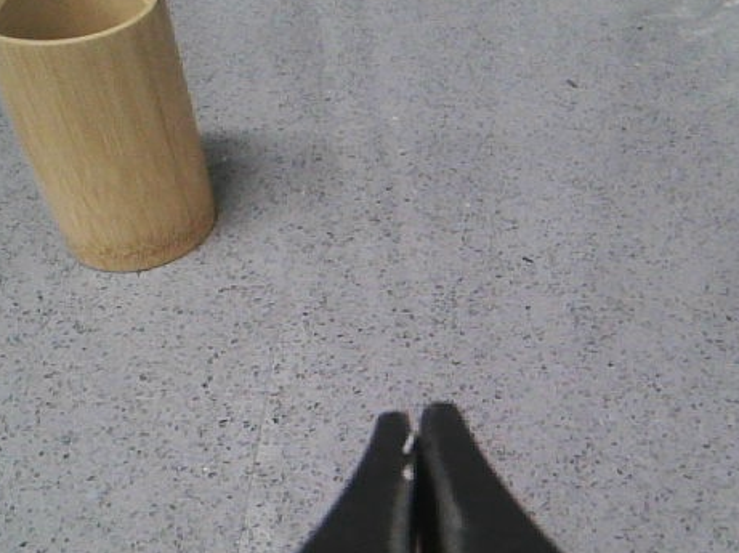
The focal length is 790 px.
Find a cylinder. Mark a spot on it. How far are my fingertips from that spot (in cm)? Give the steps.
Where the fingertips would meet: pixel (433, 468), depth: about 11.7 cm
Cylinder: pixel (95, 18), depth: about 37.9 cm
Forward = object depth - fingertip depth = 37.9 - 11.7 = 26.2 cm
Right of the fingertips: about -15.4 cm
Down from the fingertips: about -14.3 cm
Distance = sqrt(forward^2 + right^2 + down^2) = sqrt(26.2^2 + (-15.4)^2 + (-14.3)^2) = 33.6 cm
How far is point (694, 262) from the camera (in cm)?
40.6
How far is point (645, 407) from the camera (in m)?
0.34
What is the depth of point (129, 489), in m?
0.31
